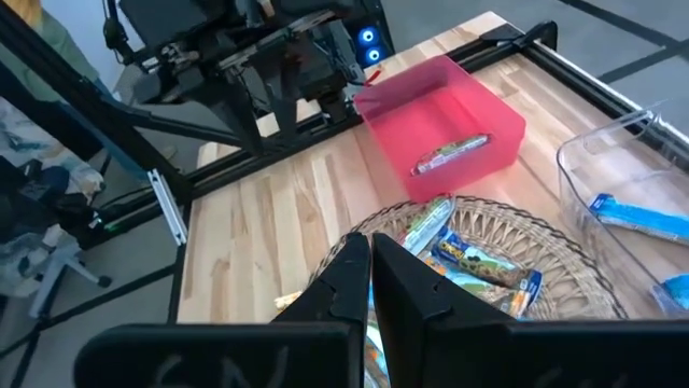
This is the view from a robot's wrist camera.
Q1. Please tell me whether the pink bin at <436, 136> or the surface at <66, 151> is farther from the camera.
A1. the surface at <66, 151>

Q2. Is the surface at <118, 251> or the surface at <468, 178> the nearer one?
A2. the surface at <468, 178>

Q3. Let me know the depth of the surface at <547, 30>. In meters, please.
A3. roughly 0.629 m

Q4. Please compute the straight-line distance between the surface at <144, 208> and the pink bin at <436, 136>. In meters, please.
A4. roughly 0.640 m

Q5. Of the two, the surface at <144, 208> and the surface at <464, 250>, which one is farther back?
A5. the surface at <144, 208>

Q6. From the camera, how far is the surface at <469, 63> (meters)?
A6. roughly 0.671 m

